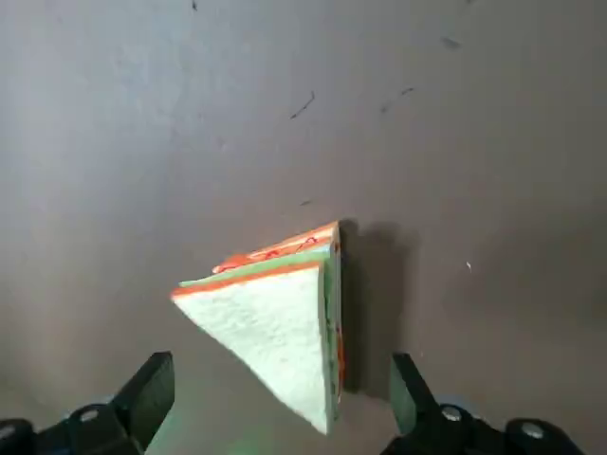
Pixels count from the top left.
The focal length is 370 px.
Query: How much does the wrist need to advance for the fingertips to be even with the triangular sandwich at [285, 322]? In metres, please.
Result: Around 0.065 m forward.
